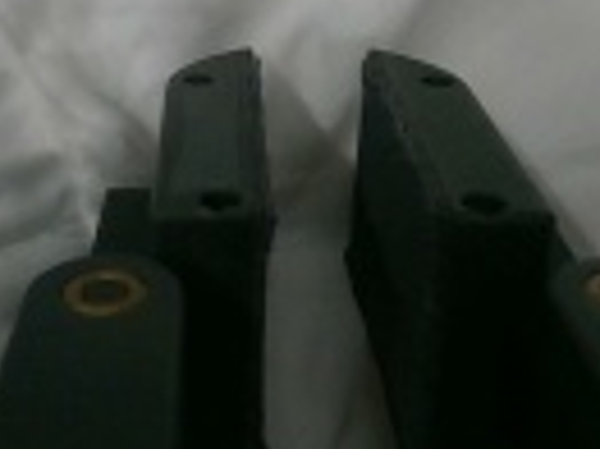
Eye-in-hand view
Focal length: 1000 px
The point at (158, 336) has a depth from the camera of 6.6 centimeters.
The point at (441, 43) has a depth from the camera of 11.9 centimeters.
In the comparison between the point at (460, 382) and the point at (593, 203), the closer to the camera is the point at (460, 382).
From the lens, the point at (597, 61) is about 11.3 centimeters away.
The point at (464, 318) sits 7.9 centimeters from the camera.
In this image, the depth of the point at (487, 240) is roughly 7.7 centimeters.
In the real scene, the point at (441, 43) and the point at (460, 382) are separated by 5.2 centimeters, point to point.
